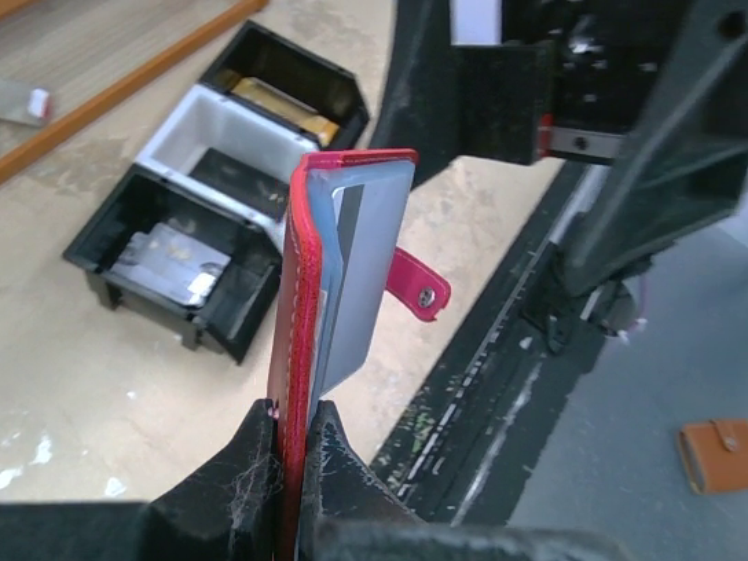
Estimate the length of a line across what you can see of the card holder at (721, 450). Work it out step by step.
True size ≈ 8.2 cm
Edge pixels: (717, 419), (724, 492)
Size in the image = √((724 - 717)² + (492 - 419)²) = 73 px
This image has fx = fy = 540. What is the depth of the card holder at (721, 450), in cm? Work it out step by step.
Depth = focal length × true size / size in the image = 540 × 8.2 / 73 = 60.7 cm
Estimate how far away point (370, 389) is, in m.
0.567
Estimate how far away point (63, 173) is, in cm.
57.1
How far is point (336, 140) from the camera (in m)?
0.636
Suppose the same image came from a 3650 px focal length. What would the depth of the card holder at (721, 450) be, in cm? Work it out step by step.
Depth = focal length × true size / size in the image = 3650 × 8.2 / 73 = 410.0 cm
